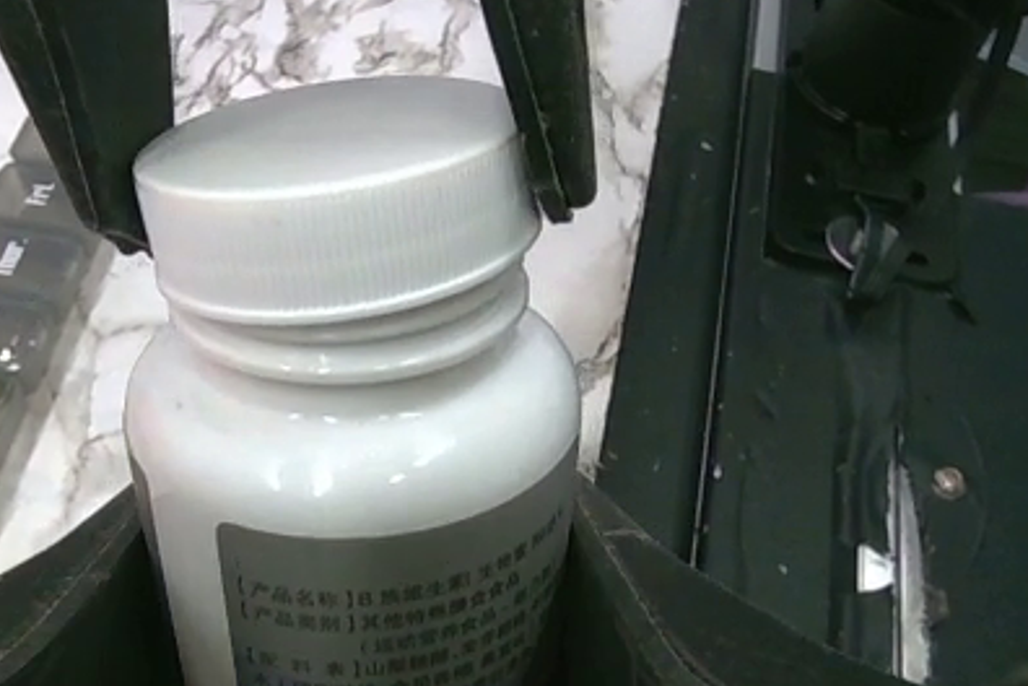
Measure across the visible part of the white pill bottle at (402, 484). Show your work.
Physical span ≈ 4.4 cm
Edges: (145, 522), (574, 460)
Apparent span = √((574 − 145)² + (522 − 460)²) = 433 px
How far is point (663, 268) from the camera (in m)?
0.384
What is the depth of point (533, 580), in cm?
10.7
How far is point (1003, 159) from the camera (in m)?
0.427
